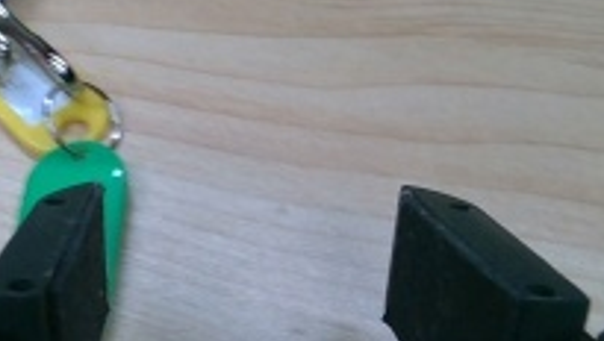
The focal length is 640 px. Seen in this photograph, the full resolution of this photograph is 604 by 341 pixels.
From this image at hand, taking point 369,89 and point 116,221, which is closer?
point 116,221

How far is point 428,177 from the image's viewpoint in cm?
14.5

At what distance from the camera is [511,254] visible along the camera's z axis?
3.20 inches

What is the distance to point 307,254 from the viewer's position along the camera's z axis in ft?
0.432

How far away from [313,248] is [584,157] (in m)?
0.066

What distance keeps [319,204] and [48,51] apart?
6.8cm

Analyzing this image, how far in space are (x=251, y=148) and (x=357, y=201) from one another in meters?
0.026

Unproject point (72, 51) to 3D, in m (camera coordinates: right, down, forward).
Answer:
(-0.057, -0.030, 0.153)

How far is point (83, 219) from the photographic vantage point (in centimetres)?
8.5

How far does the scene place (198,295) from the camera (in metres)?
0.123

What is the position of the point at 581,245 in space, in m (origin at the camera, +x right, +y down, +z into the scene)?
(0.056, 0.016, 0.141)

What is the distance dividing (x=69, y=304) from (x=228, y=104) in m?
0.084

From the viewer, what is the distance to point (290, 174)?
0.141 meters

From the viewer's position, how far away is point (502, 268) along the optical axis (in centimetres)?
7.8

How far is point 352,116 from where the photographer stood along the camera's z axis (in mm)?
152

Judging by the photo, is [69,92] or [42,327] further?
[69,92]
